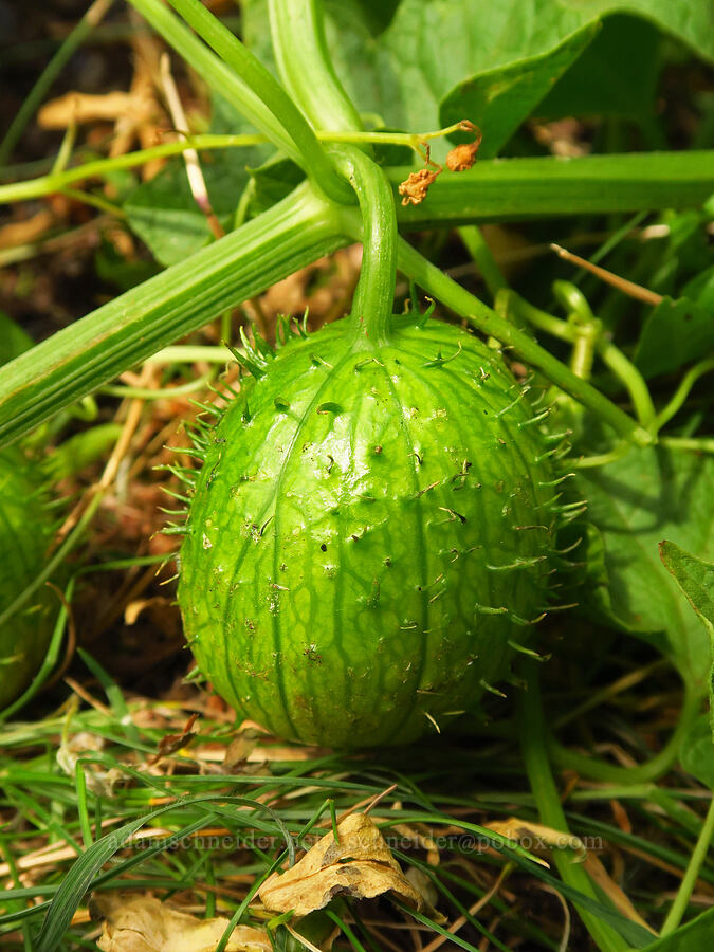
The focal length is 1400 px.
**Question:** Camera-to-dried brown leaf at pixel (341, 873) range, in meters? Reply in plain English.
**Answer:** About 0.15 meters from the camera.

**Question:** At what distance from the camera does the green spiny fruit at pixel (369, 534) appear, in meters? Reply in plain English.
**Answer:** Maybe 0.15 meters.

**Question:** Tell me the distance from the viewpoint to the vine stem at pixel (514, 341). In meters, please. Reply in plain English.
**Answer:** Roughly 0.17 meters.

